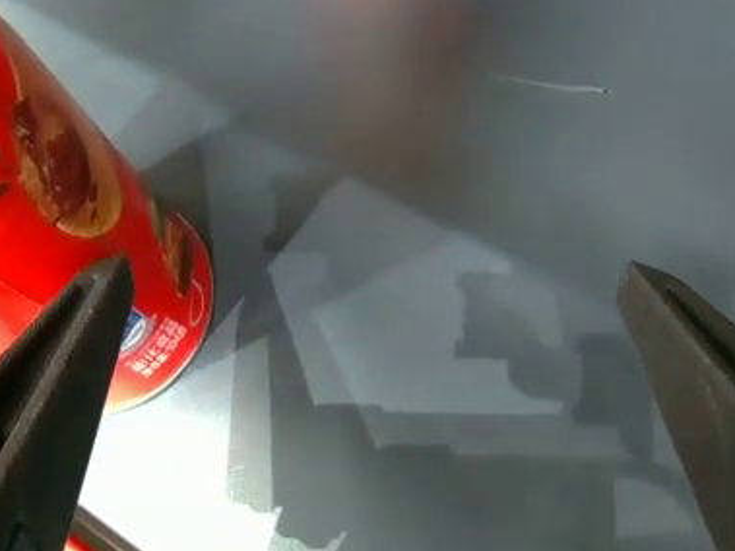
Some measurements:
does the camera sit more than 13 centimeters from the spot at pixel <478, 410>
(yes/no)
Yes.
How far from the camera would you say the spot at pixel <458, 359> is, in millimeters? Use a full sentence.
The spot at pixel <458, 359> sits 175 millimeters from the camera.
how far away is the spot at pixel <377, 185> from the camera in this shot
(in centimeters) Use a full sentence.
Relative to the camera, the spot at pixel <377, 185> sits at a depth of 19.7 centimeters.
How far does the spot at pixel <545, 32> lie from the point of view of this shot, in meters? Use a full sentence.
The spot at pixel <545, 32> appears at a camera distance of 0.212 meters.
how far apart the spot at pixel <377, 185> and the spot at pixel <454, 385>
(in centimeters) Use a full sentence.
The spot at pixel <454, 385> lies at a distance from the spot at pixel <377, 185> of about 6.5 centimeters.
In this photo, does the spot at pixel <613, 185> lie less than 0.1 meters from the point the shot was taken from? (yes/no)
No.
